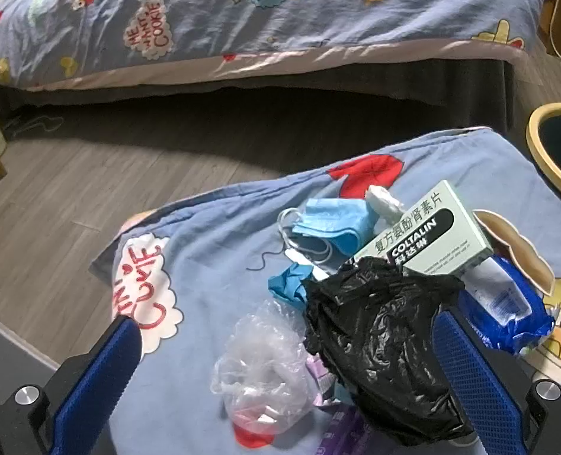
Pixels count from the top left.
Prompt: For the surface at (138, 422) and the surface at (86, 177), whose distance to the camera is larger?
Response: The surface at (86, 177).

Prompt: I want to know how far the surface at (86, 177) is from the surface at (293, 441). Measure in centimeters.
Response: 90.9 cm.

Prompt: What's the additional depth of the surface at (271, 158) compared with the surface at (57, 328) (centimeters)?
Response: 22.5 cm.

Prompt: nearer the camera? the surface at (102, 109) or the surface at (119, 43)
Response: The surface at (119, 43).

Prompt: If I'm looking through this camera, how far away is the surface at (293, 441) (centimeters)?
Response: 24.1 cm.

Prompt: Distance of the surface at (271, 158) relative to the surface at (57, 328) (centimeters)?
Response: 59.7 cm.

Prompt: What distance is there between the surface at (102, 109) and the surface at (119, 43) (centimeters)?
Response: 42.7 cm.

